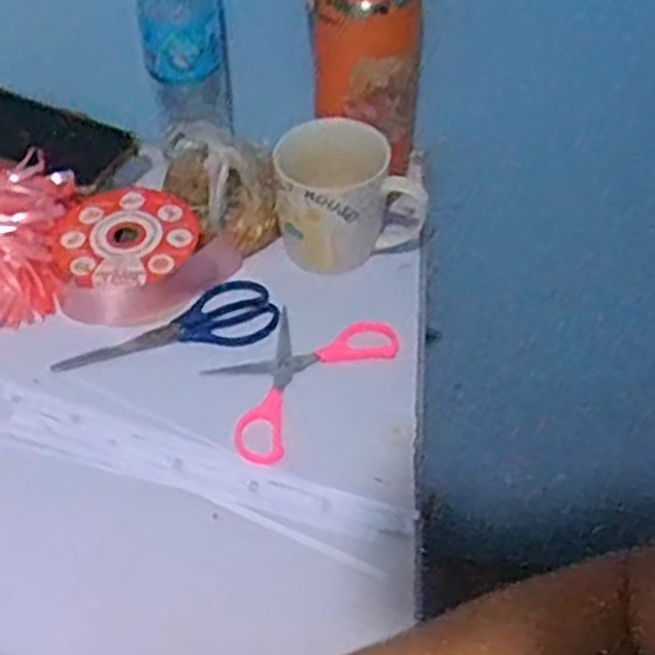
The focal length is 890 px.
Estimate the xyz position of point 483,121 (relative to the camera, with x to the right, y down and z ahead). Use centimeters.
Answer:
(11.9, -15.7, 73.5)

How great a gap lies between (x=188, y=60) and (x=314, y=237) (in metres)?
0.17

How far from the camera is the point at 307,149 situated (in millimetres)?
684

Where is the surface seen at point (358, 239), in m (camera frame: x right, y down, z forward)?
(0.022, -0.064, 0.685)

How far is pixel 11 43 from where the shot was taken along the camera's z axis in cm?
75.4

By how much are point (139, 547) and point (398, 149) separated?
1.120 feet

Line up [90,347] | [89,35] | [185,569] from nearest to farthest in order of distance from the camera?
[185,569], [90,347], [89,35]

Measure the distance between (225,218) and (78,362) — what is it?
0.16 metres

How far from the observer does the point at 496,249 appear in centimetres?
82.3

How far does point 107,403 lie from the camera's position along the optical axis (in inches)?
24.64

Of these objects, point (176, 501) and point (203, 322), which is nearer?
point (176, 501)

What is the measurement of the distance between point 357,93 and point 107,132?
22.8 centimetres

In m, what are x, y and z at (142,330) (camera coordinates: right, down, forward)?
(-0.142, 0.003, 0.677)

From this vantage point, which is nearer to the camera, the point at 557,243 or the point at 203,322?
the point at 203,322

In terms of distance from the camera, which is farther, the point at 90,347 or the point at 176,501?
the point at 90,347

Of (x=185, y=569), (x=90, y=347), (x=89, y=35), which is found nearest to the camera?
(x=185, y=569)

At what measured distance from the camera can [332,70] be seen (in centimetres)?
70.6

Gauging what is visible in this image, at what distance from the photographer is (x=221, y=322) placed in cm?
67.2

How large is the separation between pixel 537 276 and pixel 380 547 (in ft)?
1.15

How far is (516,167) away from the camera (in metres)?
0.76

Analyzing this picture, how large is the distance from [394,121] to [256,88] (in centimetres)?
11.6

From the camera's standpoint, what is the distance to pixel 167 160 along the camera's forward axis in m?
0.79

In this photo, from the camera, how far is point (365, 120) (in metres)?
0.71
